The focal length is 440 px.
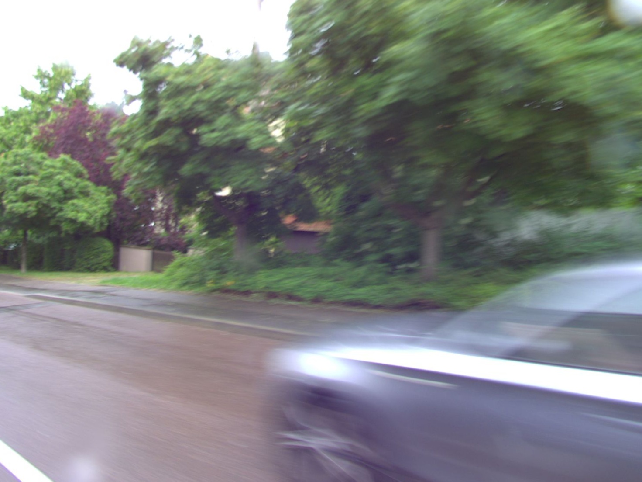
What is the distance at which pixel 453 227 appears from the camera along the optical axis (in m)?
10.5

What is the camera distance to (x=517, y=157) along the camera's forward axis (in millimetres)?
6966

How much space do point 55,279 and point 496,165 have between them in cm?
1649

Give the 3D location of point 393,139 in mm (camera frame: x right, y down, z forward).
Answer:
(1033, -1410, 6306)

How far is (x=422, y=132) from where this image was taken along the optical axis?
18.6 ft

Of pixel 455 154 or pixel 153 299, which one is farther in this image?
pixel 153 299

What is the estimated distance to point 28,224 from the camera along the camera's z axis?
18.2 m

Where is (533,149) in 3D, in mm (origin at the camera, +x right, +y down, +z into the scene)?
(3241, -1367, 6909)

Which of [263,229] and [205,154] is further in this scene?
[263,229]

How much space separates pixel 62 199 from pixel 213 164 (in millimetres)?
11978

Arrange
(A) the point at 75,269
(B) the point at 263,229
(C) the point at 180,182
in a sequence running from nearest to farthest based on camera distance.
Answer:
(C) the point at 180,182 → (B) the point at 263,229 → (A) the point at 75,269

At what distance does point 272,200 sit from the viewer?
1168cm

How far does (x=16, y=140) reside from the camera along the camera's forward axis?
2290 cm

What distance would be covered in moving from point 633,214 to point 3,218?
62.9ft

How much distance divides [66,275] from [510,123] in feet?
58.8

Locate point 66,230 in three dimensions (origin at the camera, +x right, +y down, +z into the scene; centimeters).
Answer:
(-1065, -41, 1749)

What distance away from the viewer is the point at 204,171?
28.4 ft

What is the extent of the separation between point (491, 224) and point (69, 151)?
18.5 m

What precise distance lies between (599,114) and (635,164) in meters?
3.84

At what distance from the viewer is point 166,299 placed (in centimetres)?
980

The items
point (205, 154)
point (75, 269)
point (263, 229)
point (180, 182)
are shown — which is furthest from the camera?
point (75, 269)

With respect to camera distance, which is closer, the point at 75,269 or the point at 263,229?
the point at 263,229

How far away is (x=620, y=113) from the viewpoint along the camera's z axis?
627cm
